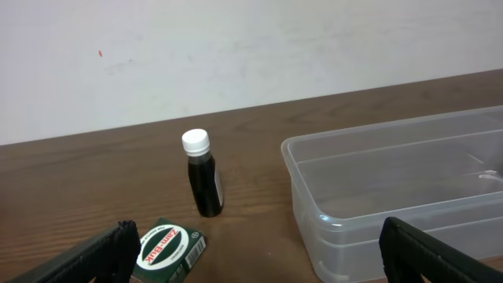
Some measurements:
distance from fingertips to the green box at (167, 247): 220 mm
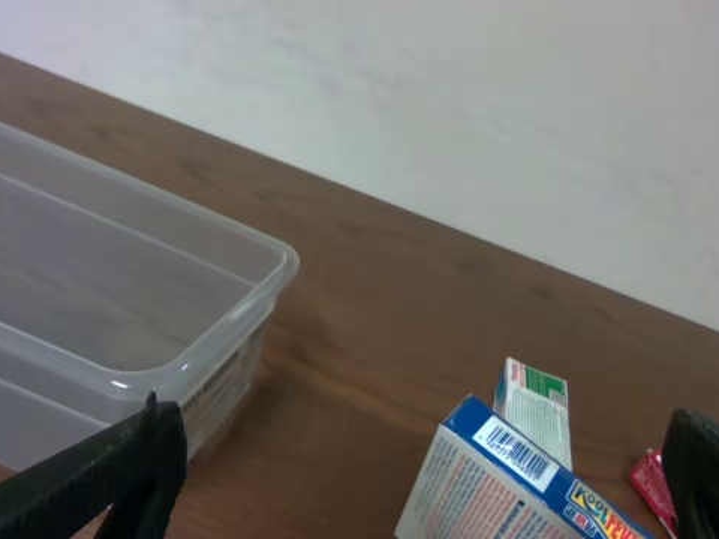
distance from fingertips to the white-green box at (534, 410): 261 mm
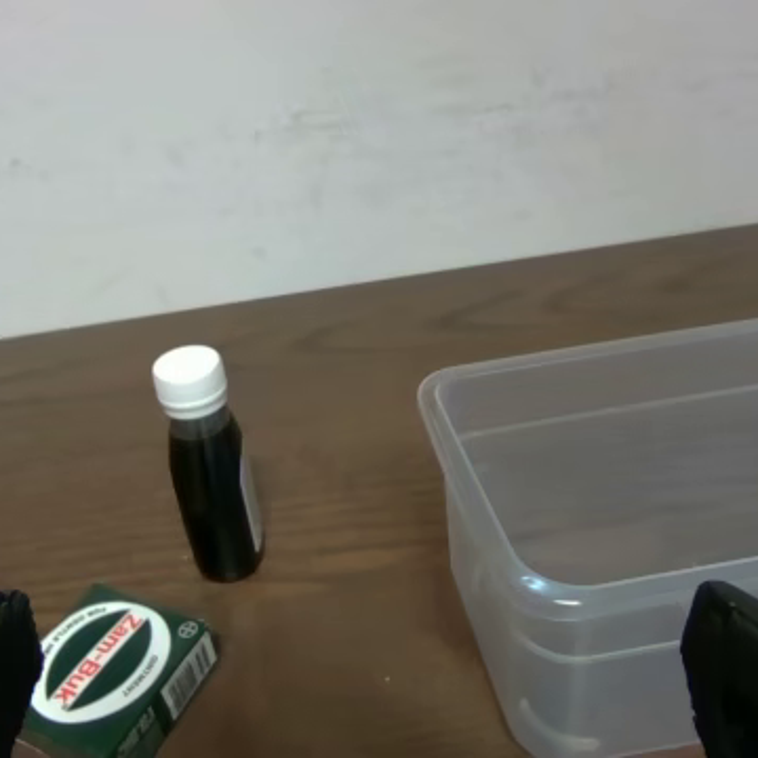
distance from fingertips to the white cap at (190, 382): 213 mm
